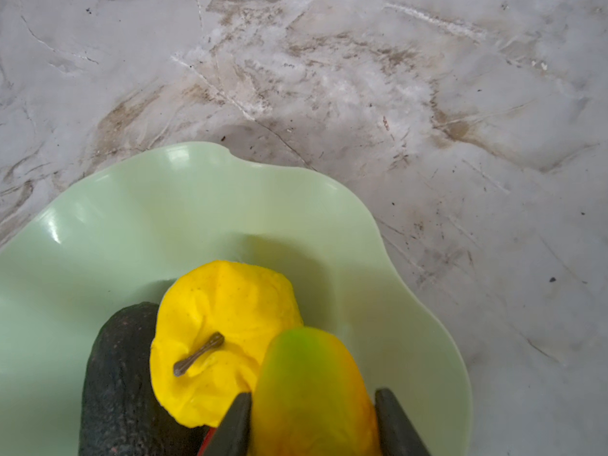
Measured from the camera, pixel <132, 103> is 24.1 centimeters away.
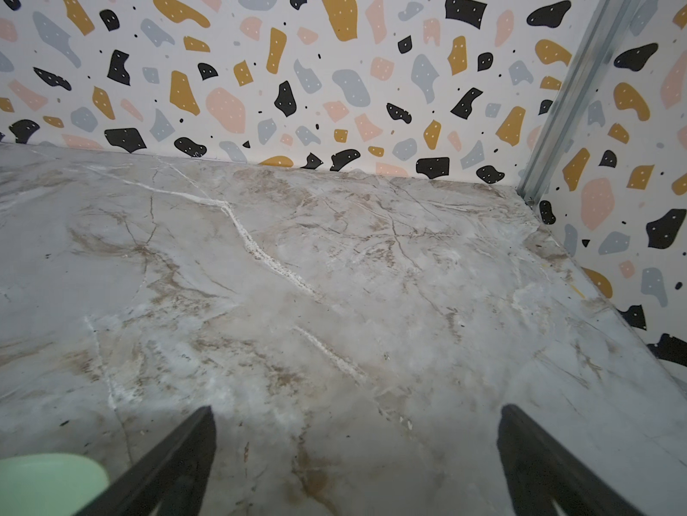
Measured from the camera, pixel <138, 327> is 22.5 centimeters away.
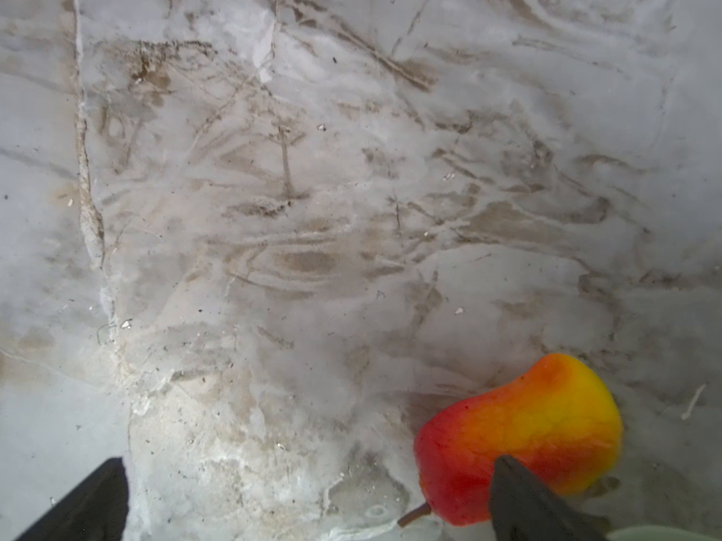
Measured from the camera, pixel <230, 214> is 16.8 centimeters away.
